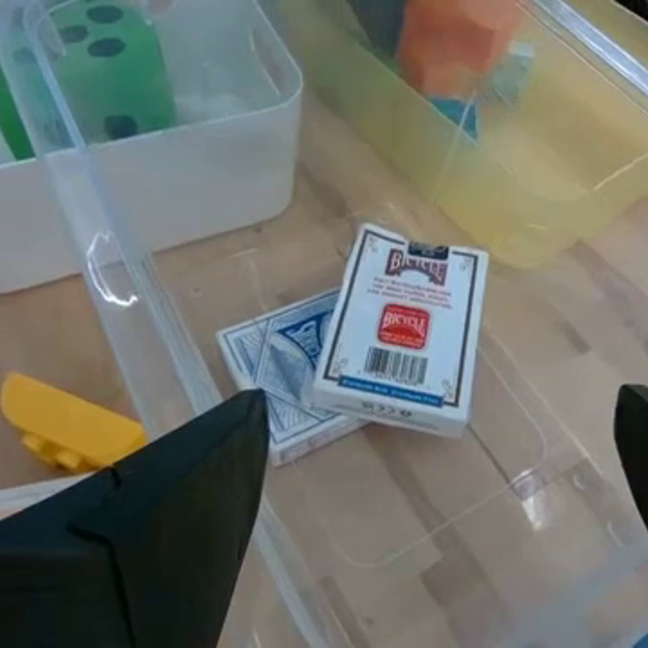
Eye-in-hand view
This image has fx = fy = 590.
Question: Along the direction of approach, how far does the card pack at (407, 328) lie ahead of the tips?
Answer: roughly 0.148 metres

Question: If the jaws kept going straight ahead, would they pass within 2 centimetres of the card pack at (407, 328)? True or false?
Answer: false

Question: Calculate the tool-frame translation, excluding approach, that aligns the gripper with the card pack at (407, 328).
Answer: left: 0.008 metres and down: 0.039 metres

